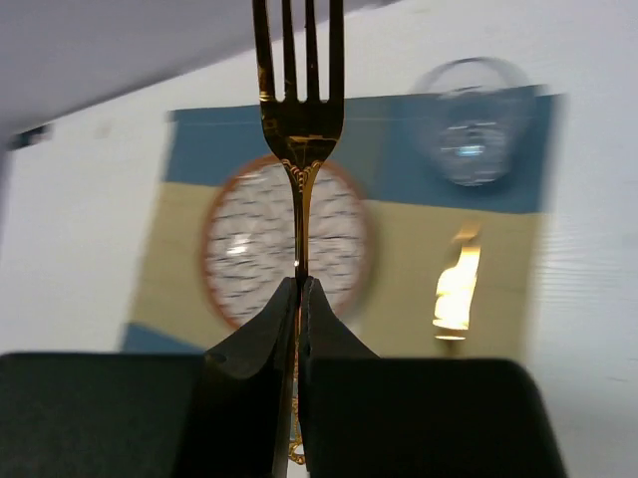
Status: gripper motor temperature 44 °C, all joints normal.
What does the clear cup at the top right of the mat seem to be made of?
Glass or clear plastic
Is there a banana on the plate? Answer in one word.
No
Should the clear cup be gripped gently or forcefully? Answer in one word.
Gently
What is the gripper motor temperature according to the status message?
44 °C
Tell me the distance from the viewpoint to the gold fork near column 297, row 100. Report lengths in inches. Reply in plain English.
The z-distance from the camera to the gold fork near column 297, row 100 is 4.9 inches.
What distance is the plate near column 249, row 239 from the camera at in inches? Reply in plain English.
The plate near column 249, row 239 lies at roughly 17.8 inches from the camera.
